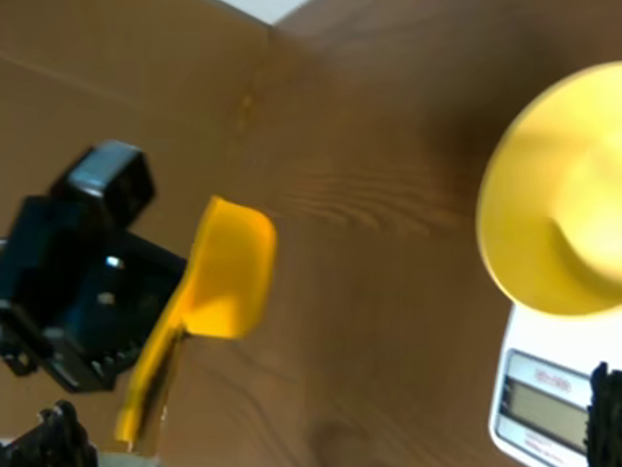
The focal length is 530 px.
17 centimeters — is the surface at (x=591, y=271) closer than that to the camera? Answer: Nope.
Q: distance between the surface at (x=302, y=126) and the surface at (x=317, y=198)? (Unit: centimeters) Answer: 14.0 centimeters.
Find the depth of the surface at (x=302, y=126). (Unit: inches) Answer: 28.9 inches.
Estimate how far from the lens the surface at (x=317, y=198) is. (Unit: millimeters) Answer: 644 millimeters.
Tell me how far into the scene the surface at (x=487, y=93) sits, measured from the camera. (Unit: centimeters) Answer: 43.0 centimeters.
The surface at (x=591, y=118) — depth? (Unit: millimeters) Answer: 261 millimeters.
